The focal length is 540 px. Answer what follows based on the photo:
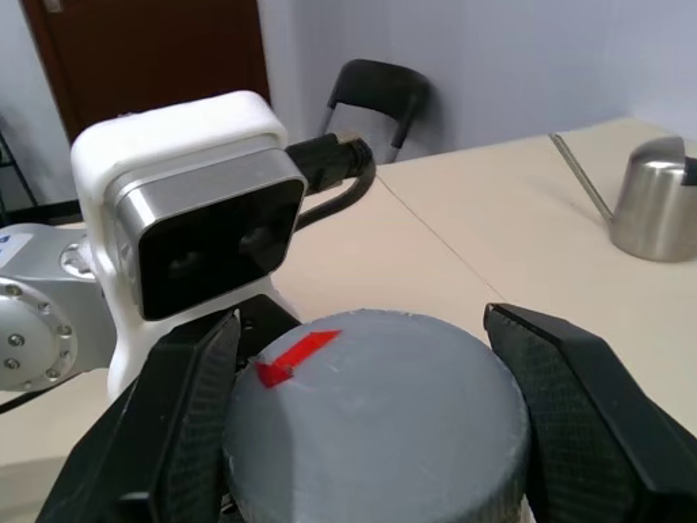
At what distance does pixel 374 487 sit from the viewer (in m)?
0.070

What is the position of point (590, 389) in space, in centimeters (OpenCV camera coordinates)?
(3.1, 1.6, 6.9)

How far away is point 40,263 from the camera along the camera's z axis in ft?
0.640

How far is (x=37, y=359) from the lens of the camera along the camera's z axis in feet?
0.643

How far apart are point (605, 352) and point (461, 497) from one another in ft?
0.095

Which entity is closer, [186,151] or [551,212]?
[186,151]

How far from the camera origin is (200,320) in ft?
0.314

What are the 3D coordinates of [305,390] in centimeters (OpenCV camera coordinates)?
(-0.7, 2.0, 8.3)

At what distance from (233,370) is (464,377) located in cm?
4.1

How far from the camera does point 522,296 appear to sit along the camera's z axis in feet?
1.441

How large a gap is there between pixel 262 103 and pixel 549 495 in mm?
99

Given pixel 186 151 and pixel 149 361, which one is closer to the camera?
pixel 149 361

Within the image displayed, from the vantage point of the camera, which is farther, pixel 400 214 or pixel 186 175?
pixel 400 214

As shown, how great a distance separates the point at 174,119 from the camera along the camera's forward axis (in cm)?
11.7

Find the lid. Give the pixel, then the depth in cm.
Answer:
(374, 441), 7.5 cm

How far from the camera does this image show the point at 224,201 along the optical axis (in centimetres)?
11.1

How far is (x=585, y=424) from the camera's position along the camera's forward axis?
68 millimetres

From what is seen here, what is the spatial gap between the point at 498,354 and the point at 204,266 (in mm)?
69
